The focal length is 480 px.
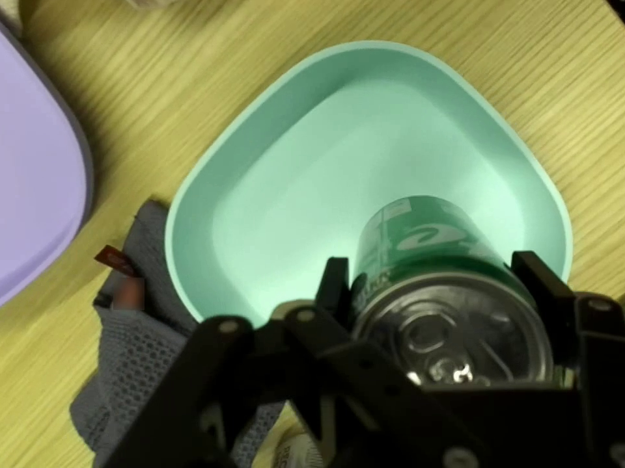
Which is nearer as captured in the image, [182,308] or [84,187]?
[84,187]

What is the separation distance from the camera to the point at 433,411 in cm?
7.7

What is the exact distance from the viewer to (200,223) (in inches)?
10.52

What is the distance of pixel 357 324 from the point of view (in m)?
0.131

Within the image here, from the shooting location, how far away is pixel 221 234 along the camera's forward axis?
0.277m

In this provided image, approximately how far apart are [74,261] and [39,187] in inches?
1.85

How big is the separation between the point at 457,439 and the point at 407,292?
0.059m

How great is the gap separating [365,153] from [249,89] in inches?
2.76

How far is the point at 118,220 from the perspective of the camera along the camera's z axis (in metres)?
0.283

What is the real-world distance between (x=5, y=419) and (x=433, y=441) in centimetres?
35.7

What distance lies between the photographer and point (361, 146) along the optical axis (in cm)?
25.3

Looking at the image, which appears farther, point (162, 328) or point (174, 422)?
point (162, 328)

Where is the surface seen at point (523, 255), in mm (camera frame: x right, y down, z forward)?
(70, 7, 155)

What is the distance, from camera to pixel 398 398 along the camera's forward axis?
0.081m

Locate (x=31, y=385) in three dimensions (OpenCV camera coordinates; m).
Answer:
(-0.182, 0.099, 0.323)

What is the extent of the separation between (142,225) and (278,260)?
3.08 inches

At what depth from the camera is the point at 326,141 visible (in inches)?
9.98

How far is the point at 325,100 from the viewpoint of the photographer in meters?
0.247

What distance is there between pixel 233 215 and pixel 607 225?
208mm

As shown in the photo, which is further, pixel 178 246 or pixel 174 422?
pixel 178 246

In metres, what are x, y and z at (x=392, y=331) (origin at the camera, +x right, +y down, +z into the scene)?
(0.022, 0.027, 0.130)
